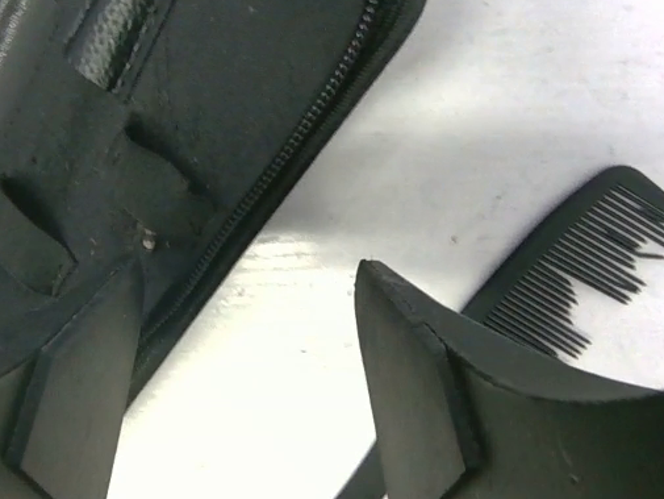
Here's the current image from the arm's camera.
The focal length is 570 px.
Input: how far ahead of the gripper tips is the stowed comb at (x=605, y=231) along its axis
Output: About 1.4 centimetres, forward only.
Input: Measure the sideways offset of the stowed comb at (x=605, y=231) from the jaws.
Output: 10.1 centimetres right, roughly.
